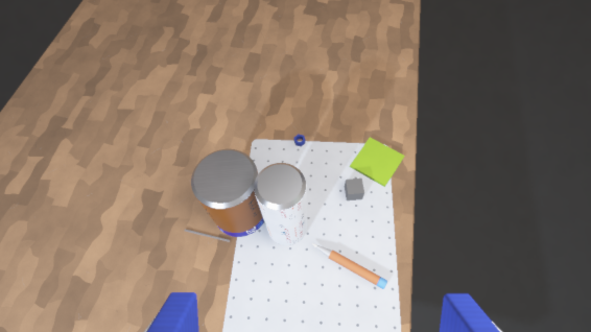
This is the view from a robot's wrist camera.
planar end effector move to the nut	Left: 4mm; up: 15mm
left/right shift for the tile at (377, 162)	Right: 108mm
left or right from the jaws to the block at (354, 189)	Right
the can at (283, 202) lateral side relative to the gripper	Left
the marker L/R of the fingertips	Right
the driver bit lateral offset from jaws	Left: 129mm
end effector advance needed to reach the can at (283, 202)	203mm
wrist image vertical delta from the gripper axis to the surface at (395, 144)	Up: 4mm
